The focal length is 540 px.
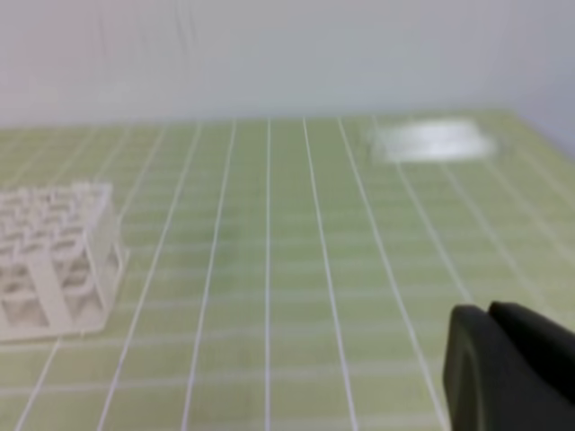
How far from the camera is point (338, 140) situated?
668 millimetres

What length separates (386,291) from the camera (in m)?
0.40

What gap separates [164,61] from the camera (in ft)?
2.37

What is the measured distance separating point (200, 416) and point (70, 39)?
1.883ft

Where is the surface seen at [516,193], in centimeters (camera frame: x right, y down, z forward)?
(22.8, -3.6, 52.7)

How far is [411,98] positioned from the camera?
757 mm

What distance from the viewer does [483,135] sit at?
2.168 ft

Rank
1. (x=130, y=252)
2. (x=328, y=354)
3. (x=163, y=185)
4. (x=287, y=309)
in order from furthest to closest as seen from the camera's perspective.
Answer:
1. (x=163, y=185)
2. (x=130, y=252)
3. (x=287, y=309)
4. (x=328, y=354)

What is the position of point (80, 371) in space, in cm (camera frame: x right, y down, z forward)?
(-12.4, 8.8, 34.4)

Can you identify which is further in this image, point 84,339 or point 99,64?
point 99,64

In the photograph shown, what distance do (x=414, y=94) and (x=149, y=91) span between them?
36.1 centimetres

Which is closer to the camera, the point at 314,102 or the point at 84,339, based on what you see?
the point at 84,339

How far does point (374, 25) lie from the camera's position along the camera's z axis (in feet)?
2.32

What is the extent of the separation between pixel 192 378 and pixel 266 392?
0.05 m

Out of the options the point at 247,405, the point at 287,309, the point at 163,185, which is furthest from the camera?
the point at 163,185

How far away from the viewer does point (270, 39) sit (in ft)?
2.34

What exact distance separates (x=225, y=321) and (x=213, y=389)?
0.06m

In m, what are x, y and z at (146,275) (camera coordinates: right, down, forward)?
(-0.104, 0.035, 0.433)

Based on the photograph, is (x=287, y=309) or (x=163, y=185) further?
(x=163, y=185)

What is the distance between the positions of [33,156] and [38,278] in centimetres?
36.4

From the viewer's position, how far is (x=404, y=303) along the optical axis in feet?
1.28

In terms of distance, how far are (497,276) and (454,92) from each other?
0.41 metres

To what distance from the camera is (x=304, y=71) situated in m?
0.73
